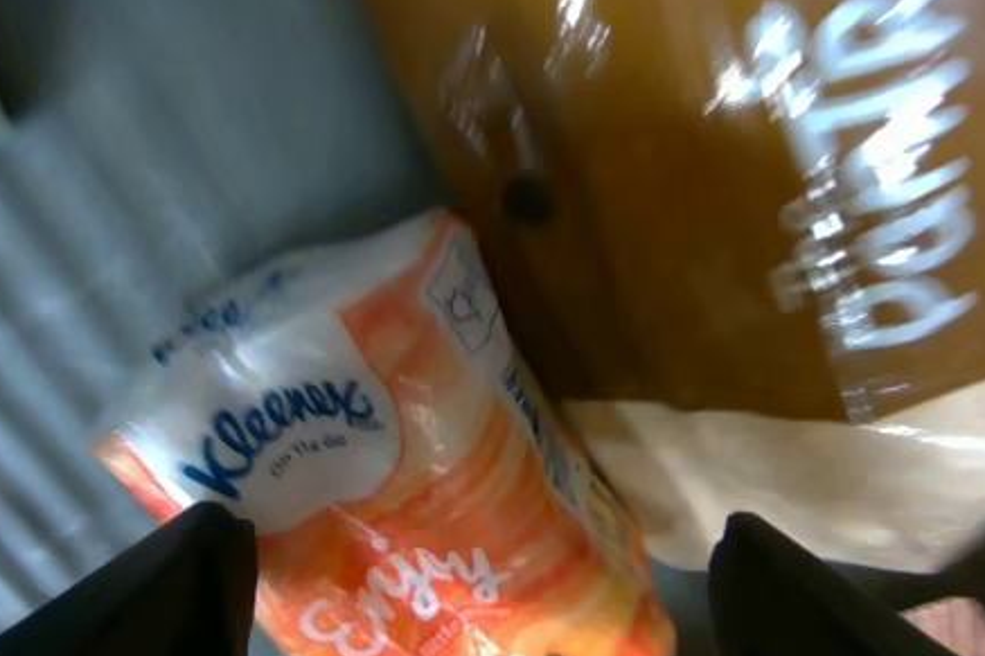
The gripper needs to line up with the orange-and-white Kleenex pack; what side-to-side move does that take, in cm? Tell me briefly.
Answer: 1.5 cm left.
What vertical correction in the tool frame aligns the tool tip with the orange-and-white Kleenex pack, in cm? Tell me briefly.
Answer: 2.2 cm up in the wrist view.
